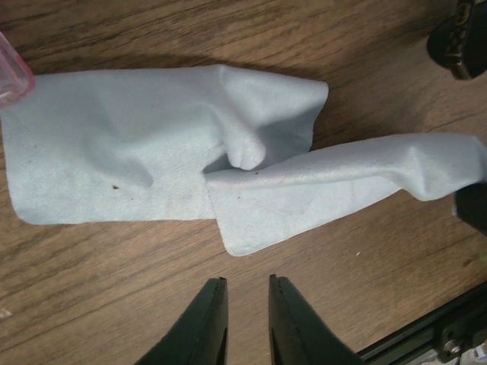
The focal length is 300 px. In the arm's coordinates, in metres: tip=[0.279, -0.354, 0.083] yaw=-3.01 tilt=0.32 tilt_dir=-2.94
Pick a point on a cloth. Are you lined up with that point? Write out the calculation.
Cloth: pixel (208, 141)
Where the gripper would land: (203, 198)
Error right in the image: about 0.004 m
Error up in the image: about 0.032 m
Image right, in the arm's axes = (cos(yaw), sin(yaw)) = (cos(-3.01), sin(-3.01)) = (-0.991, -0.131)
Image up, in the arm's axes = (-sin(yaw), cos(yaw)) = (0.131, -0.991)
Move = error right * image right + error up * image up = 0.004 * (-0.991, -0.131) + 0.032 * (0.131, -0.991) = (0.000, -0.032) m
Goal = tip + move = (0.279, -0.354) + (0.000, -0.032) = (0.279, -0.386) m
Distance to move = sqrt(0.000^2 + (-0.032)^2) = 0.032 m
Lined up (within 0.02 m)? 0.032 >= 0.02, so no
